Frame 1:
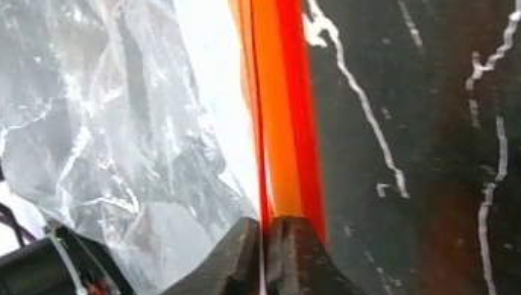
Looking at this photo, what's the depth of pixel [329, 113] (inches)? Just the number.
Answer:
7
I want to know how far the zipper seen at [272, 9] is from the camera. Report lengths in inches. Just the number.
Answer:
4
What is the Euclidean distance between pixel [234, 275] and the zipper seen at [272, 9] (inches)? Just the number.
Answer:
2
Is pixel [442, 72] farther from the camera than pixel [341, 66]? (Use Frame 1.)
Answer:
No
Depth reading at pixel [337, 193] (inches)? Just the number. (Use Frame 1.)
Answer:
7
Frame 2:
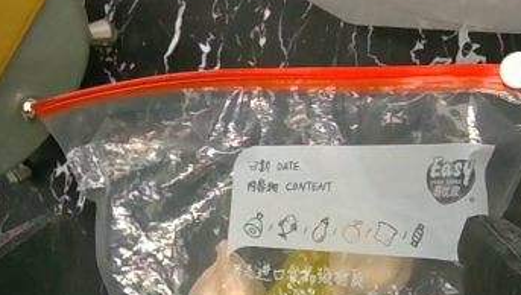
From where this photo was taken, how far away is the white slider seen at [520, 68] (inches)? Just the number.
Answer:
11
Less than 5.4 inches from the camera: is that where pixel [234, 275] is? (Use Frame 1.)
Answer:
Yes
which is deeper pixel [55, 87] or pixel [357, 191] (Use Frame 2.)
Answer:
pixel [55, 87]
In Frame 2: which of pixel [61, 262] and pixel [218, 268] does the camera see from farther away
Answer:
pixel [218, 268]
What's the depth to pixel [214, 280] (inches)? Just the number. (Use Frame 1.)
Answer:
4
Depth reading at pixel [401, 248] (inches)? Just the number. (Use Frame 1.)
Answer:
6
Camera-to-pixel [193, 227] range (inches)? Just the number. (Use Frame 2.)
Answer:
14
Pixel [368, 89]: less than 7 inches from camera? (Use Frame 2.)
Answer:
No
